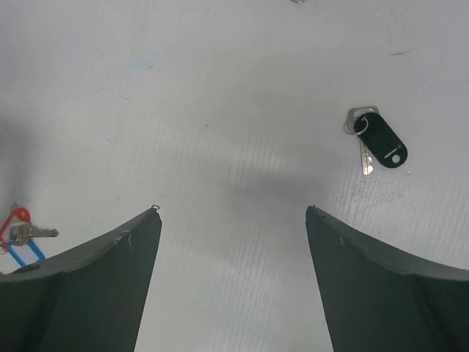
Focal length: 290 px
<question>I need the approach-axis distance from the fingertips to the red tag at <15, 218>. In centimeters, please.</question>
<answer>7.7cm</answer>
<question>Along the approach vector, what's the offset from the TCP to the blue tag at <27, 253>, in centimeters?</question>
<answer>4.8cm</answer>
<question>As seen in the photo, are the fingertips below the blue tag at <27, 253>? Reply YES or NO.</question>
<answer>NO</answer>
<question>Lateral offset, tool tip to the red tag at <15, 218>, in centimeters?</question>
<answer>23.2cm left</answer>
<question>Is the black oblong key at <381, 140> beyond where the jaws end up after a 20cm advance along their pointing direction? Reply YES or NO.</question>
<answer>NO</answer>
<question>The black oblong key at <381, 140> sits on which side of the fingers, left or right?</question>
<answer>right</answer>
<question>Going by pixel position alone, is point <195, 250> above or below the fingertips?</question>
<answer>below</answer>
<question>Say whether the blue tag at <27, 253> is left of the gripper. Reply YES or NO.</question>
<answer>YES</answer>
